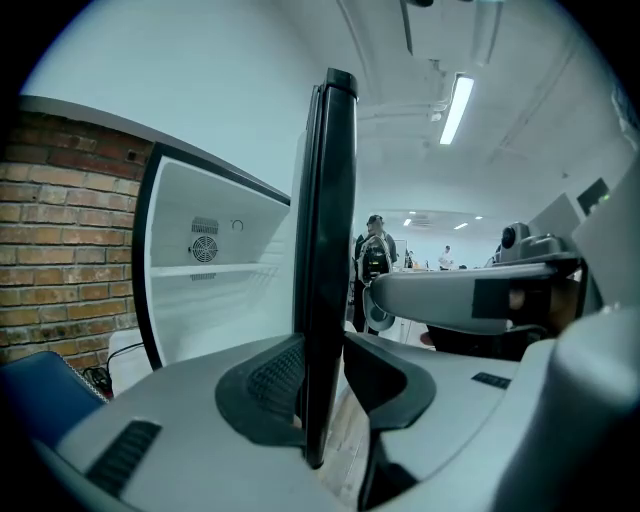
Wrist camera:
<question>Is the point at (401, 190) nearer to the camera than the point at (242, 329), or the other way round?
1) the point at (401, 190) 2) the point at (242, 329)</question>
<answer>2)</answer>
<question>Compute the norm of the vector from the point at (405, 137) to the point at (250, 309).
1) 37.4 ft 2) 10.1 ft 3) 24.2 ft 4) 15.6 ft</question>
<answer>2)</answer>
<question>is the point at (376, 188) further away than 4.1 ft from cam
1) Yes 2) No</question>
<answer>1)</answer>
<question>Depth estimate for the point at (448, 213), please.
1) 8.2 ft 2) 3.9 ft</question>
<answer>1)</answer>
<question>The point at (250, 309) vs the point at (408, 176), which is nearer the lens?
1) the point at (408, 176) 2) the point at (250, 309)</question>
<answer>2)</answer>
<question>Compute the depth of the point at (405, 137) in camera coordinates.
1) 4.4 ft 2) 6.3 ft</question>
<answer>2)</answer>
